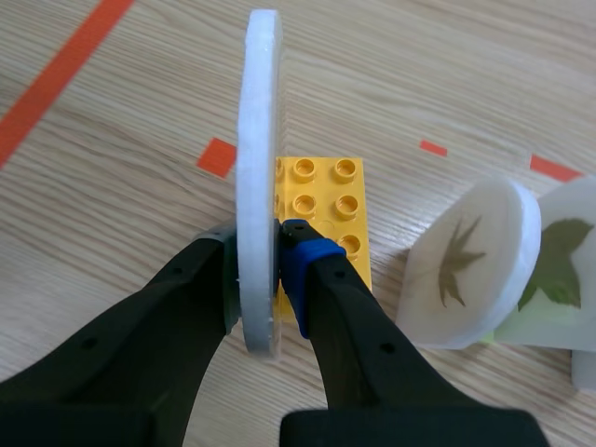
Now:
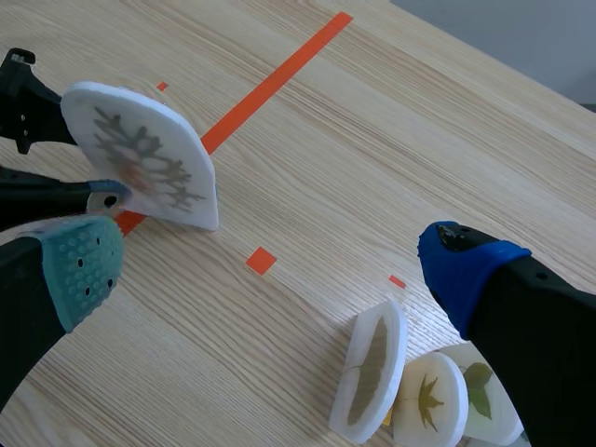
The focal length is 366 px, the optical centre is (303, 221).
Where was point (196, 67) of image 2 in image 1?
out of view
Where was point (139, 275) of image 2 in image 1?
[35, 214]
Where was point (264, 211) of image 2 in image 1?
[211, 87]
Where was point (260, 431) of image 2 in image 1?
[265, 408]
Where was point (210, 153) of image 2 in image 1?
[115, 22]
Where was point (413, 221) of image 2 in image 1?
[442, 59]
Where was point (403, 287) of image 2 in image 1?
[444, 154]
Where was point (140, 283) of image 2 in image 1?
[38, 226]
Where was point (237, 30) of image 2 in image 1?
out of view
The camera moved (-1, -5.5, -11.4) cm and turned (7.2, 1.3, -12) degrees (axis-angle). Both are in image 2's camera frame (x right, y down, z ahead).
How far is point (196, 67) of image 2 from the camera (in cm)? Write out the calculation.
Match in image 1: out of view, so can't triangulate
Depth by eye ≈ 40.2 cm
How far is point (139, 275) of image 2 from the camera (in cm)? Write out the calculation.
Match in image 1: (35, 214)
Lens distortion: small
Corrected for the turn = (35, 214) rotated by (-7.2, -1.3, 12) degrees = (26, 203)
Disparity in x = 26 - 139 = -113 px
Pixels from centre = 26 - 303 = -277 px
Depth = (focal length × move right - pixels from centre × move ahead) / disparity = (366 × (-1) - (-277) × (-11.4)) / (-113) = (-366 - 3157.8) / (-113) = -3523.8 / (-113) = 31.2 cm
